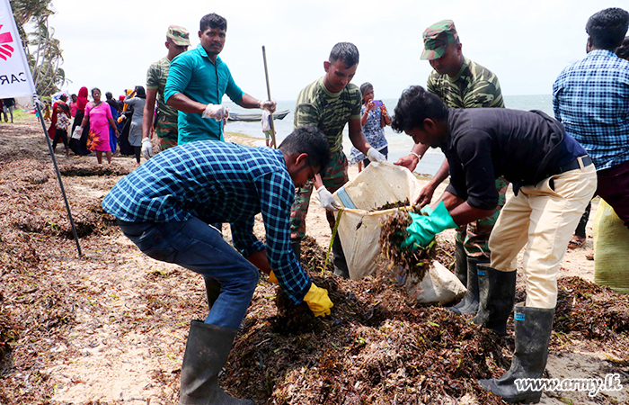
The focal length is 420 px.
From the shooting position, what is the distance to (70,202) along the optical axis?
5312 mm

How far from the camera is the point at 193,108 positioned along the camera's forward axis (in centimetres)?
312

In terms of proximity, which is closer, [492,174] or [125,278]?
[492,174]

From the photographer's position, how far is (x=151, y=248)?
2.04 meters

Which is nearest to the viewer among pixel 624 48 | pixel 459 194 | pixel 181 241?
pixel 181 241

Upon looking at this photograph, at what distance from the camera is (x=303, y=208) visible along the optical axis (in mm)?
3553

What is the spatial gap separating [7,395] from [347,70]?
292cm

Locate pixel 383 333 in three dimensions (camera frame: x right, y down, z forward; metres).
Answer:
(0.38, 0.72, 2.34)

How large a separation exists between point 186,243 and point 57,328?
1.40m

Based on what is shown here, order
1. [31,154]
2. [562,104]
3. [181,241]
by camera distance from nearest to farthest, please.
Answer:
[181,241] < [562,104] < [31,154]

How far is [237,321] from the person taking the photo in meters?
2.09

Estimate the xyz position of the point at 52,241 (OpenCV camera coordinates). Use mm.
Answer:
(-2579, 385, 4184)

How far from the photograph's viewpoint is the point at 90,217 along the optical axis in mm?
4699

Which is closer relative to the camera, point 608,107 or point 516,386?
point 516,386

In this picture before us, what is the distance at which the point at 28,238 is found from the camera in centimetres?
399

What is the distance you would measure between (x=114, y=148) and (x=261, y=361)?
9669 millimetres

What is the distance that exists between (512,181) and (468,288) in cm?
103

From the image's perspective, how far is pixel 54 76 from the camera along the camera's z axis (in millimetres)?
35219

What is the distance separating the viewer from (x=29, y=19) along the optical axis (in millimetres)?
26141

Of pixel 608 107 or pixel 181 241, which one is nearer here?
pixel 181 241

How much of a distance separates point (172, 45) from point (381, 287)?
3199 millimetres

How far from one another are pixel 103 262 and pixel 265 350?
226 cm

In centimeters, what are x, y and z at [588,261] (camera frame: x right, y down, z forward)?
(285, 61, 443)
